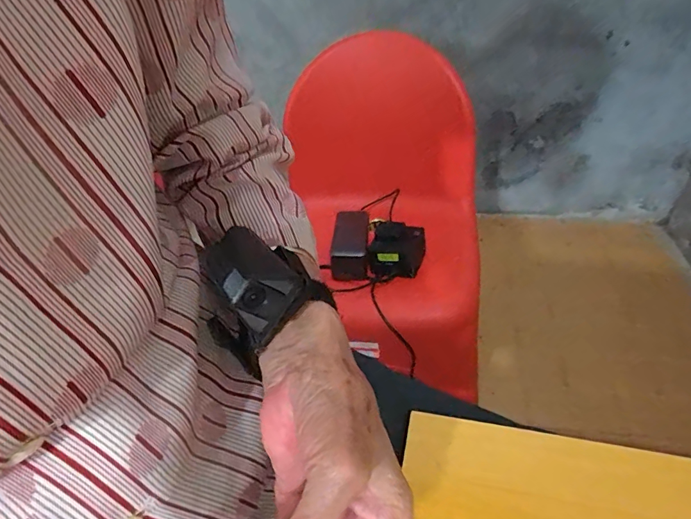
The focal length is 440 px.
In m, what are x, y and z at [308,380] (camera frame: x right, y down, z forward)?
(-0.017, 0.057, 0.205)

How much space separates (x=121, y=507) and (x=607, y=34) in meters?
1.129

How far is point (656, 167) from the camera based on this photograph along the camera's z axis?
103.2 centimetres

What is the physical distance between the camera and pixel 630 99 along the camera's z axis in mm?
945

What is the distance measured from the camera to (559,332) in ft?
3.069

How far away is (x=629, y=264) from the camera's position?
1.071m

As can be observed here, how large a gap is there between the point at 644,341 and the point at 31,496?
40.58 inches

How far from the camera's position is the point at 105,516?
0.192 metres

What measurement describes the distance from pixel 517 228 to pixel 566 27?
47.4 cm

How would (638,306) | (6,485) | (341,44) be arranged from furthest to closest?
1. (638,306)
2. (341,44)
3. (6,485)

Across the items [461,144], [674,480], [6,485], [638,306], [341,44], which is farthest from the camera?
[638,306]

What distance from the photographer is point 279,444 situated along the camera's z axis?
0.211 metres

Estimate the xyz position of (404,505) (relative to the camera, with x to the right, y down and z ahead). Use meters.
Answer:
(0.026, 0.109, 0.191)

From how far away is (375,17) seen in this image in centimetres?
92.0

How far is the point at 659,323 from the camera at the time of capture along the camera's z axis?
2.958ft

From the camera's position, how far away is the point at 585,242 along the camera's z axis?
3.825ft

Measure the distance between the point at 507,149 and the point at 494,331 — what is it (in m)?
0.461

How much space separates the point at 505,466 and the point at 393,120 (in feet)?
2.015

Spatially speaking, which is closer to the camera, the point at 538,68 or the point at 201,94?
the point at 201,94

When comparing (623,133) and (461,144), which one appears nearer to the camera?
(461,144)

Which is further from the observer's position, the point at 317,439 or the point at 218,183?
the point at 218,183

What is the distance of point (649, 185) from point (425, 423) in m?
1.084

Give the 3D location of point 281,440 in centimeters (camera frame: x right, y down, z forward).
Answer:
(-3.0, 8.7, 21.1)
